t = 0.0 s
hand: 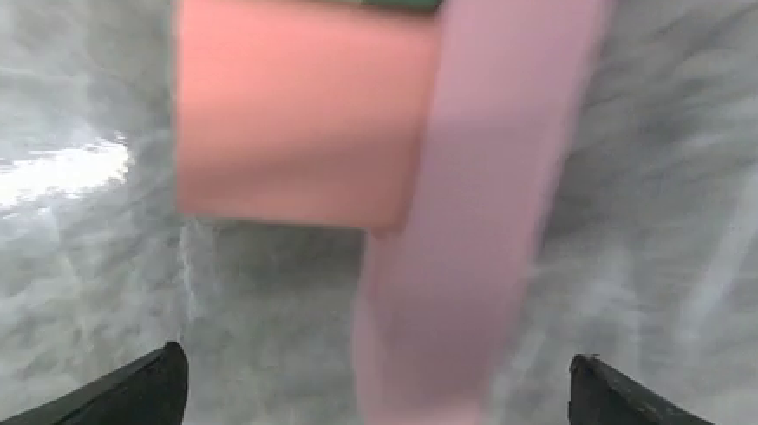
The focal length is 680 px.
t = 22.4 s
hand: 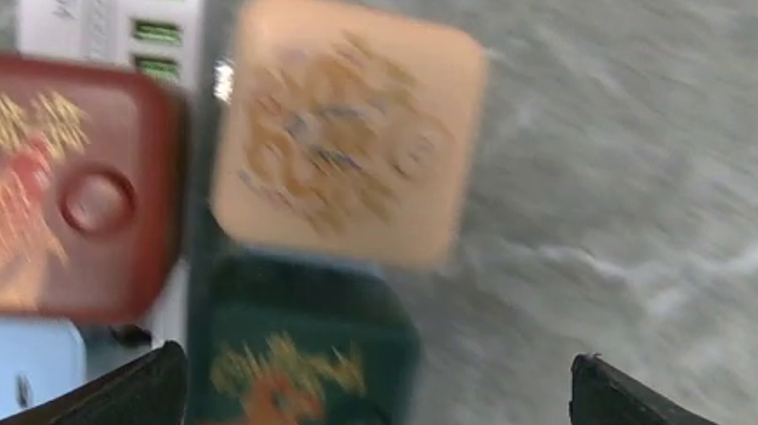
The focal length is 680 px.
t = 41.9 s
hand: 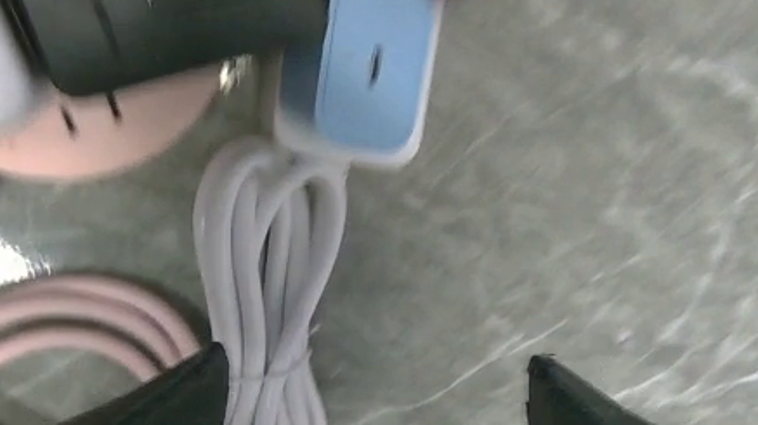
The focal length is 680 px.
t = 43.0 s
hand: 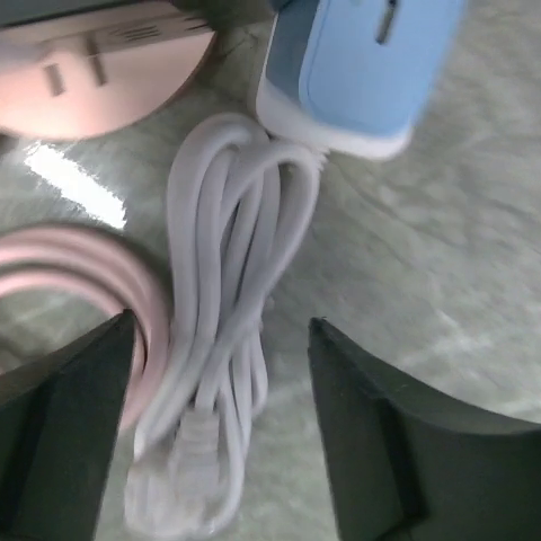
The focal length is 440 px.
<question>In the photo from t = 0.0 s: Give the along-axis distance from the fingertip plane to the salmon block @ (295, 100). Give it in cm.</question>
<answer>1.3 centimetres</answer>
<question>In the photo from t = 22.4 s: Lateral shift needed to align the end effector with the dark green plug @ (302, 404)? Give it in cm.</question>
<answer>Left by 1.8 centimetres</answer>
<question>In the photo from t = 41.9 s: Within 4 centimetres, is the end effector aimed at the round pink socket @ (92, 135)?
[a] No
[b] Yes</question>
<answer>[a]</answer>
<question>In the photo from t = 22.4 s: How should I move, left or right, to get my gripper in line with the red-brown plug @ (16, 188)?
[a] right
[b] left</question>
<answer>[b]</answer>
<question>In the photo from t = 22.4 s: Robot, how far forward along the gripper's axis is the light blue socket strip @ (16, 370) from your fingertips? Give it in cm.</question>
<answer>0.6 centimetres</answer>
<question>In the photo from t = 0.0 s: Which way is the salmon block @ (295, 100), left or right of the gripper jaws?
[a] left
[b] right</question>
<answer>[a]</answer>
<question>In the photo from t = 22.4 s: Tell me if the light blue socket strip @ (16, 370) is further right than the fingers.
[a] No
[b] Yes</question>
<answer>[a]</answer>
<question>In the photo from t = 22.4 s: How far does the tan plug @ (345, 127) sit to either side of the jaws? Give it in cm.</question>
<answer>Left by 0.7 centimetres</answer>
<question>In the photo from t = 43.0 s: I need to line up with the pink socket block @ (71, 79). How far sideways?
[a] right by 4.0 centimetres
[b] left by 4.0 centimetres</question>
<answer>[b]</answer>
